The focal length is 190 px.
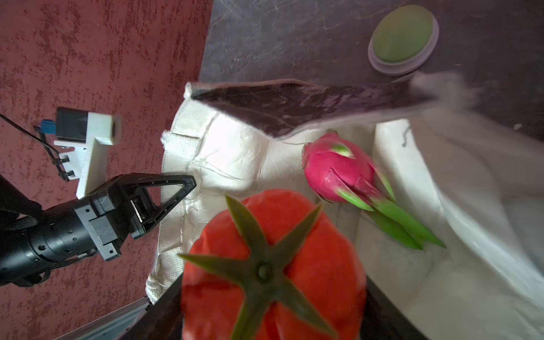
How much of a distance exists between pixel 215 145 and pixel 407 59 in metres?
0.284

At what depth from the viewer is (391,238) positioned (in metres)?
0.249

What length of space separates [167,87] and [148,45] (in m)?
0.104

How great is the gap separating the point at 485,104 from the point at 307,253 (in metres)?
0.324

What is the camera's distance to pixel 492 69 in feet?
0.778

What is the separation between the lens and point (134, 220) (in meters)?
0.213

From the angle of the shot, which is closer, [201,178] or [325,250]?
[325,250]

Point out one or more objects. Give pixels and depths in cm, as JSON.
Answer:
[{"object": "red tomato", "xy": [271, 265], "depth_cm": 6.8}]

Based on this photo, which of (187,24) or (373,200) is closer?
(373,200)

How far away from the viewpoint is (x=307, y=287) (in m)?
0.065

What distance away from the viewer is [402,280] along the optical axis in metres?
0.225

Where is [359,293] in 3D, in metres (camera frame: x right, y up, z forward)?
(0.034, -0.045, 0.071)

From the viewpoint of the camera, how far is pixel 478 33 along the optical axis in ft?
0.805

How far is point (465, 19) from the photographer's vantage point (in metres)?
0.253

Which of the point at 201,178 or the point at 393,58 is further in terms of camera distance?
the point at 393,58

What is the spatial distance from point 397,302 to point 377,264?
1.64 inches

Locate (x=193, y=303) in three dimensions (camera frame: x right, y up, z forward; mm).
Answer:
(-27, -45, 67)

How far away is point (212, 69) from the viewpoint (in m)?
0.548
